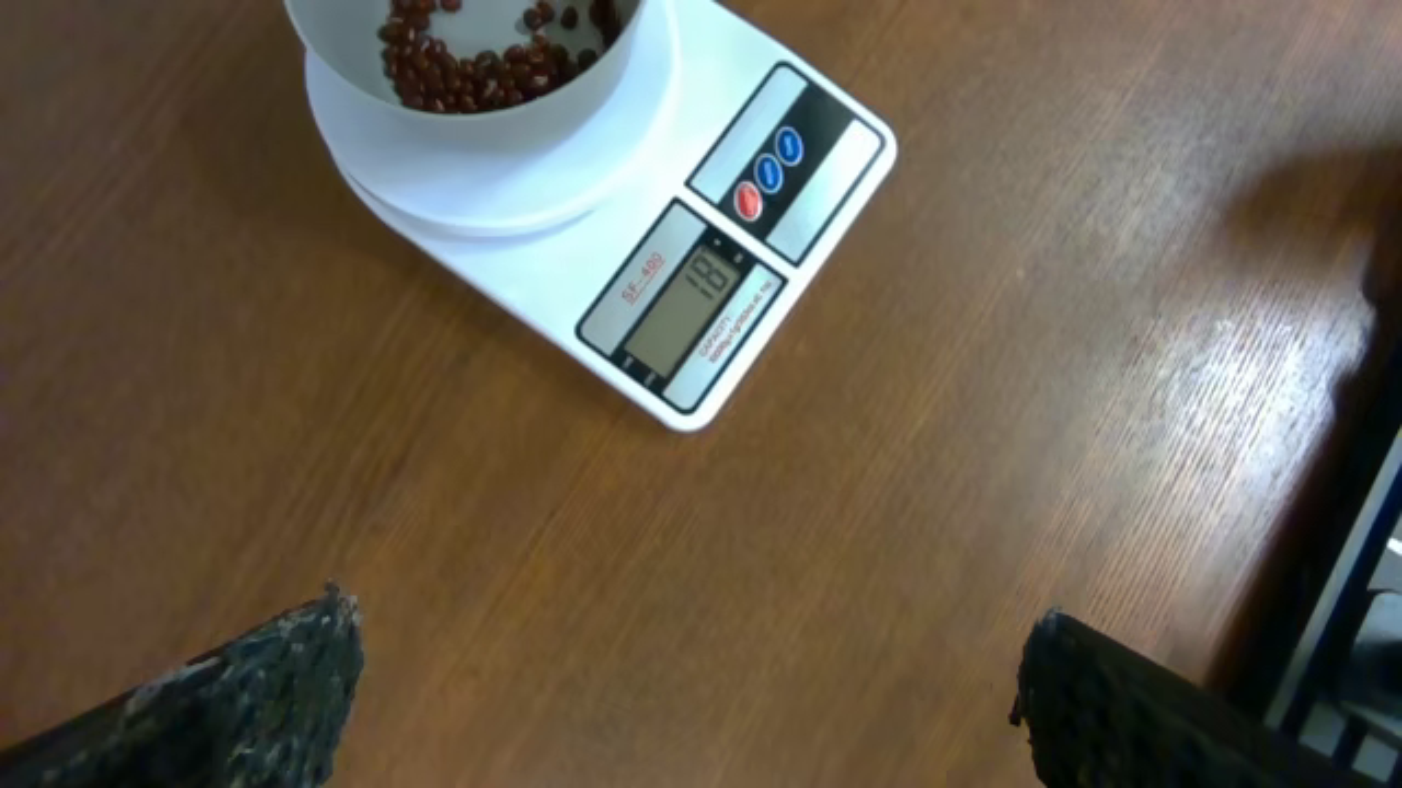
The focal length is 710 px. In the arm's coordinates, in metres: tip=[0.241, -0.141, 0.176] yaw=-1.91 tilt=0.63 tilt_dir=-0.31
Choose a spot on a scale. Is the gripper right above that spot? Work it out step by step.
Scale: at (645, 230)
Where the gripper would land: (710, 563)
Error right in the image ≈ -0.026 m
Error up in the image ≈ 0.128 m
Image right, in the arm's axes = (cos(yaw), sin(yaw)) = (cos(-1.91), sin(-1.91)) = (-0.333, -0.943)
Image up, in the arm's axes = (-sin(yaw), cos(yaw)) = (0.943, -0.333)
Move = error right * image right + error up * image up = -0.026 * (-0.333, -0.943) + 0.128 * (0.943, -0.333) = (0.129, -0.018) m
New position = tip + move = (0.241, -0.141) + (0.129, -0.018) = (0.370, -0.159) m
Length of the move = sqrt(0.129^2 + (-0.018)^2) = 0.130 m
Lined up (within 0.02 m)? 0.130 >= 0.02, so no
